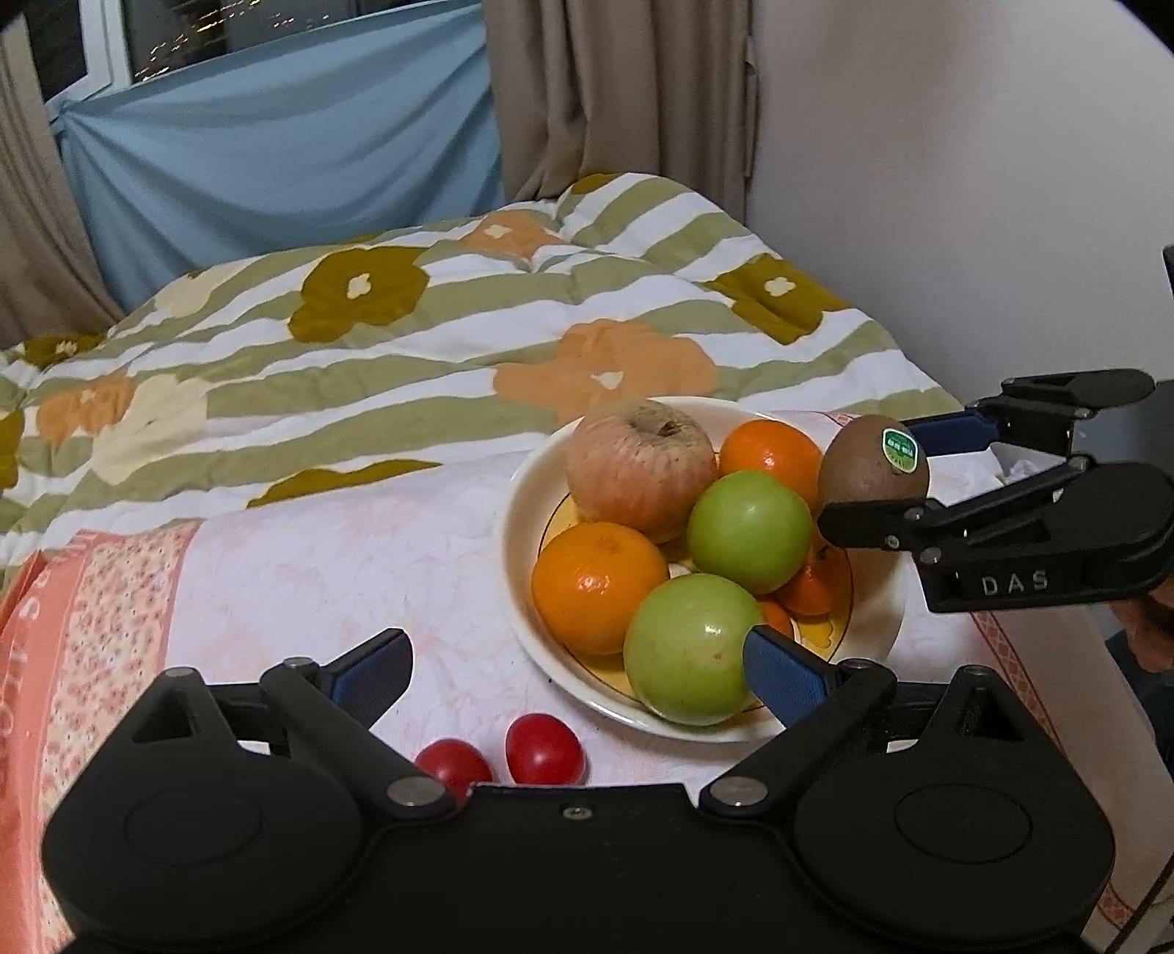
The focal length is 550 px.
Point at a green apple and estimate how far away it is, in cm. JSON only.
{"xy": [687, 634], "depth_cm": 17.0}
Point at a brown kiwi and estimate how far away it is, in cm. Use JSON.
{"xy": [853, 472], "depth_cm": 19.6}
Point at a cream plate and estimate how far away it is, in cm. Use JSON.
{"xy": [540, 481], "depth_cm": 28.2}
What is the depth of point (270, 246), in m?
1.138
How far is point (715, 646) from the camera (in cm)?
16.6
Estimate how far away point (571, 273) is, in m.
0.787
